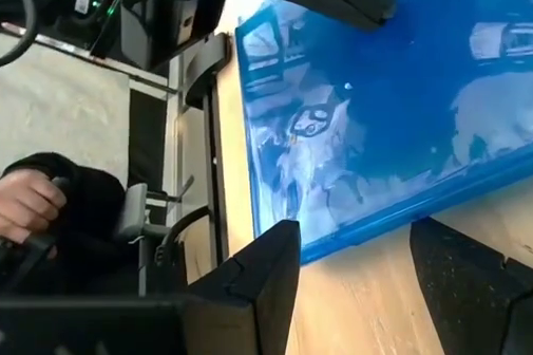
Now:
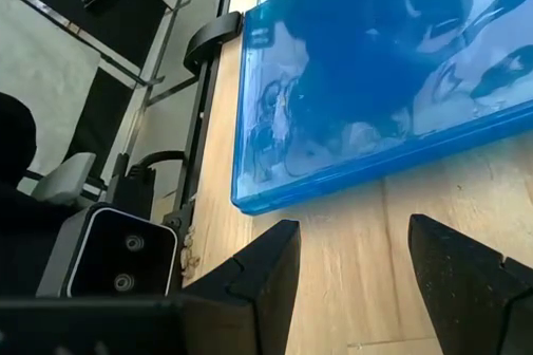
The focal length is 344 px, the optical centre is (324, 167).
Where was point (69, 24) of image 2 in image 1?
[94, 57]
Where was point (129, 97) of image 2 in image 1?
[165, 109]
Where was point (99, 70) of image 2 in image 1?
[132, 91]
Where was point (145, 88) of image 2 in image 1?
[176, 96]
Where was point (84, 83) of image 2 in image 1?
[123, 108]
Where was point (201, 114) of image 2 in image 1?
[214, 159]
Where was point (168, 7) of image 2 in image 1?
hidden
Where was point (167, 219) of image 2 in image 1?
hidden
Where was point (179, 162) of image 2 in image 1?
[206, 217]
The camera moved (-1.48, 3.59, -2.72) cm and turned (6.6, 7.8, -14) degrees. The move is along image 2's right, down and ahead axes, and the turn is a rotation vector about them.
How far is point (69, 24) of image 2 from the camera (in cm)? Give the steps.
Same point in image 1: (94, 57)
Lens distortion: small
With the camera's turn undone = (94, 57) rotated by (-6.6, -7.8, 14) degrees = (63, 30)
Parallax in x = 63 - 69 = -6 px, too small to triangulate
Depth by eye: about 205.3 cm
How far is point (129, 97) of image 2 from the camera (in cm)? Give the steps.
Same point in image 1: (165, 109)
Lens distortion: small
With the camera's turn undone = (165, 109) rotated by (-6.6, -7.8, 14) degrees = (124, 102)
Parallax in x = 124 - 129 = -5 px, too small to triangulate
Depth by eye: about 228.2 cm
